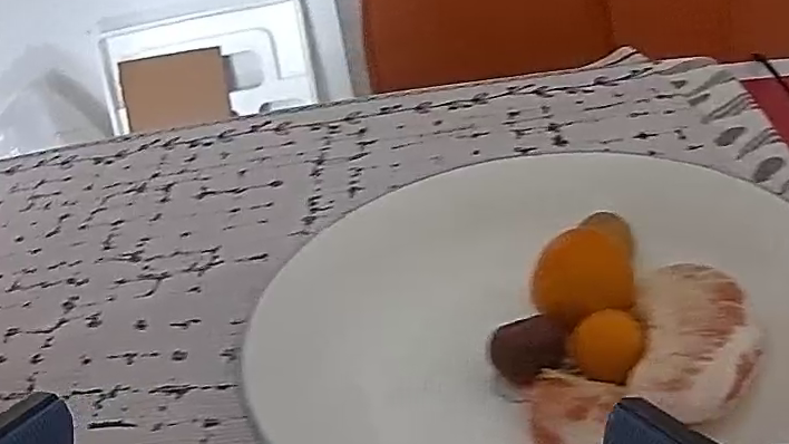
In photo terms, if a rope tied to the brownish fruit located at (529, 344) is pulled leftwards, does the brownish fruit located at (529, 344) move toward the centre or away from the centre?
toward the centre

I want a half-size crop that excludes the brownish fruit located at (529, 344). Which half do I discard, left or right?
right

